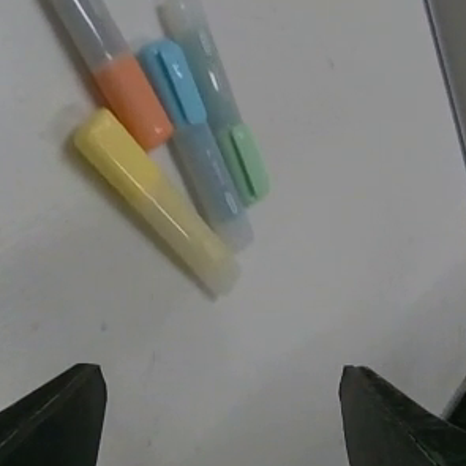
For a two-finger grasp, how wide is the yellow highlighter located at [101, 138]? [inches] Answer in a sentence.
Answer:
Edge to edge, the yellow highlighter located at [101, 138] spans 0.9 in.
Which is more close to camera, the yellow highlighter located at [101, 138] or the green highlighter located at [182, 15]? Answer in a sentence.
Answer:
In the comparison between the yellow highlighter located at [101, 138] and the green highlighter located at [182, 15], the closer to the camera is the yellow highlighter.
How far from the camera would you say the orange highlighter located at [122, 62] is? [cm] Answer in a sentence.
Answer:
The orange highlighter located at [122, 62] lies at roughly 28.8 cm from the camera.
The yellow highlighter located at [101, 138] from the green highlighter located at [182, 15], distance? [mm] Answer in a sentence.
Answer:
The direct distance between the yellow highlighter located at [101, 138] and the green highlighter located at [182, 15] works out to 97 mm.
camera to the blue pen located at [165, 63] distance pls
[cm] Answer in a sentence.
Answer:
The blue pen located at [165, 63] appears at a camera distance of 30.8 cm.
